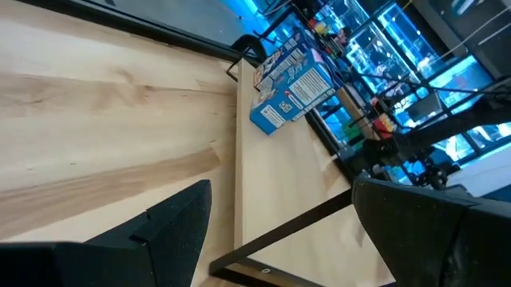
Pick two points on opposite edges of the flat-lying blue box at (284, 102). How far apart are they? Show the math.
Real span ≈ 13.1 cm
Edge pixels: (258, 125), (327, 66)
Apparent span = sqrt((327 - 258)^2 + (125 - 66)^2) = 91 px
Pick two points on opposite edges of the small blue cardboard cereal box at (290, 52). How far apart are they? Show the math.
Real span ≈ 13.1 cm
Edge pixels: (253, 85), (311, 35)
Apparent span = sqrt((311 - 253)^2 + (85 - 35)^2) = 77 px
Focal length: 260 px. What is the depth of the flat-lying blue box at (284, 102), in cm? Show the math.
Depth = focal length * real span / apparent span = 260 * 13.1 / 91 = 37.4 cm
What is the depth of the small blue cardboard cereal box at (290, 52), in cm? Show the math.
Depth = focal length * real span / apparent span = 260 * 13.1 / 77 = 44.2 cm
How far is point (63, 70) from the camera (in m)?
0.26
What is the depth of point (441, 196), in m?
0.07
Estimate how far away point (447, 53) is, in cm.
303.5
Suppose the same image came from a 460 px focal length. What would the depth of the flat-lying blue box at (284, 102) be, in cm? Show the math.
Depth = focal length * real span / apparent span = 460 * 13.1 / 91 = 66.2 cm
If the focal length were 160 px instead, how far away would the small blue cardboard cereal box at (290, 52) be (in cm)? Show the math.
Depth = focal length * real span / apparent span = 160 * 13.1 / 77 = 27.2 cm
